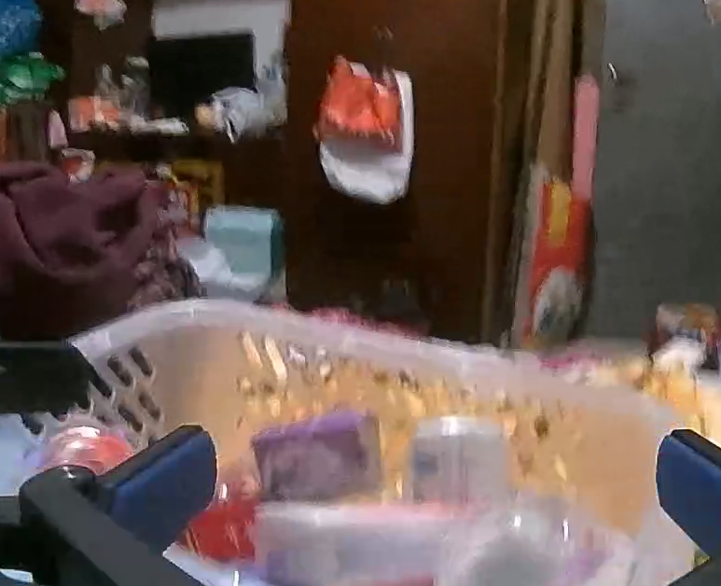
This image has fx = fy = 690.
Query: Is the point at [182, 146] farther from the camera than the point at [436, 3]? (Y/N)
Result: Y.
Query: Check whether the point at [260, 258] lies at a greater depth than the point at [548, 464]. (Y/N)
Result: Y.
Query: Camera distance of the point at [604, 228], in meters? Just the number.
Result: 2.45
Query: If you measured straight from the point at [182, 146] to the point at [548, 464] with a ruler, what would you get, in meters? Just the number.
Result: 2.70
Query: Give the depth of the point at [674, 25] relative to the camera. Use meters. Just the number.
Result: 2.16
